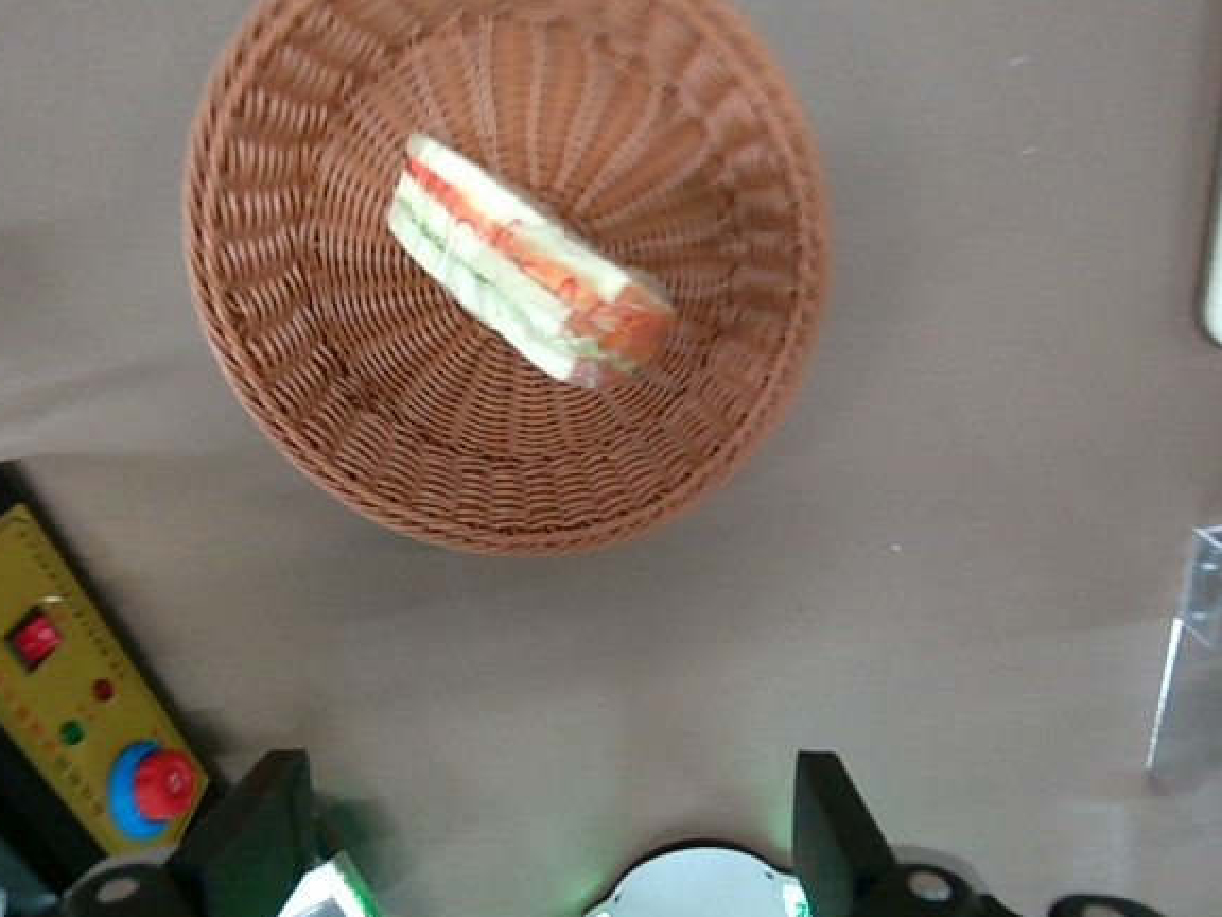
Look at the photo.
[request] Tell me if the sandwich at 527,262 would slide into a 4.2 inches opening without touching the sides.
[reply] yes
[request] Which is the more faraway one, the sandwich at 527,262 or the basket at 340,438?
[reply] the basket
